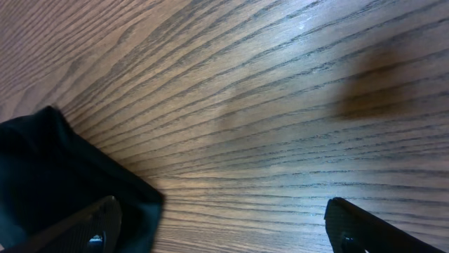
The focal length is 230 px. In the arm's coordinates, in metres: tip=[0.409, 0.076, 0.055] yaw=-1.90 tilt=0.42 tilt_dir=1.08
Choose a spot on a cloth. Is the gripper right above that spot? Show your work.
Cloth: pixel (59, 175)
Spot straight below the gripper: (262, 147)
Error right in the image ≈ -0.199 m
Error up in the image ≈ -0.064 m
Image right, in the arm's axes = (cos(yaw), sin(yaw)) = (cos(-1.90), sin(-1.90)) = (-0.323, -0.946)
Image up, in the arm's axes = (-sin(yaw), cos(yaw)) = (0.946, -0.323)
Move = error right * image right + error up * image up = -0.199 * (-0.323, -0.946) + (-0.064) * (0.946, -0.323) = (0.004, 0.209) m
Target = tip + move = (0.409, 0.076) + (0.004, 0.209) = (0.413, 0.285) m
Distance to move = sqrt(0.004^2 + 0.209^2) = 0.209 m
Lined up (within 0.02 m)? 0.209 >= 0.02, so no
